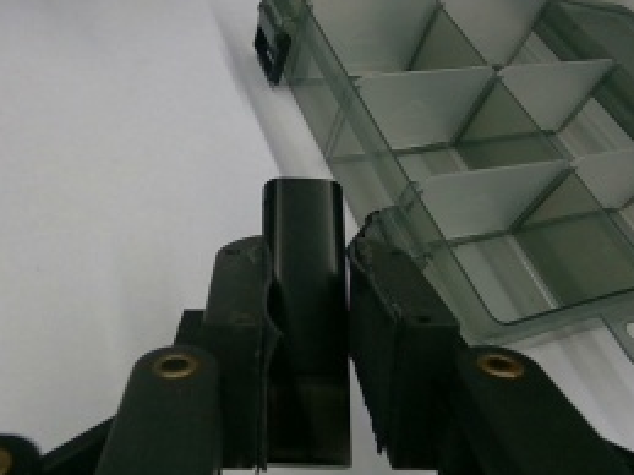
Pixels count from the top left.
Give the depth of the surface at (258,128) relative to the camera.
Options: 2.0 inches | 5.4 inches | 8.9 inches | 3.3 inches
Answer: 8.9 inches
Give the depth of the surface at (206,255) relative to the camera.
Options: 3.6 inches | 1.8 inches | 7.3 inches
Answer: 7.3 inches
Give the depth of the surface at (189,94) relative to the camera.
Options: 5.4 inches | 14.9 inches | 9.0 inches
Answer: 9.0 inches
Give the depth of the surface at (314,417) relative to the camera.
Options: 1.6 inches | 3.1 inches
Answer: 3.1 inches
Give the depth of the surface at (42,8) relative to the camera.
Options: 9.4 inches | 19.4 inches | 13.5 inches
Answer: 9.4 inches
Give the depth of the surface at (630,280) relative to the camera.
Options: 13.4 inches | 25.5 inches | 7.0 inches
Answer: 7.0 inches
